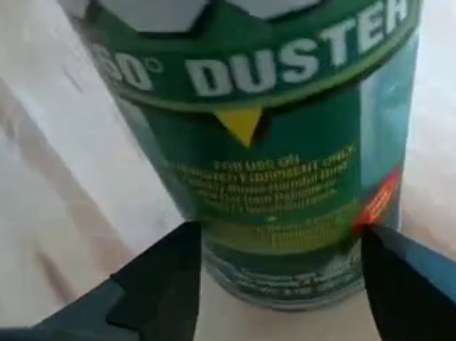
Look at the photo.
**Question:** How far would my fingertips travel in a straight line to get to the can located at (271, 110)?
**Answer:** 4.6 centimeters.

